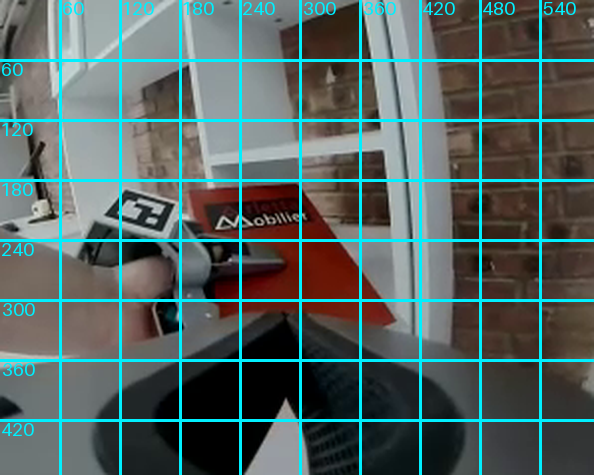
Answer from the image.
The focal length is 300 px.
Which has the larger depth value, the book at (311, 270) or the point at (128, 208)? The book at (311, 270)
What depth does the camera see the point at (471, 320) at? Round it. 0.60 m
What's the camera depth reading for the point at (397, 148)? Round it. 0.26 m
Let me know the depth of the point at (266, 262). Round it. 0.30 m
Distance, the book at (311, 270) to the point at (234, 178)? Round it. 0.19 m
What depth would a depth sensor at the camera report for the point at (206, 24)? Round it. 0.36 m
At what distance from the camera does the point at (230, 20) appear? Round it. 0.39 m
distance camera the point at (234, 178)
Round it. 0.44 m
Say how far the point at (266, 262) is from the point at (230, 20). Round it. 0.38 m
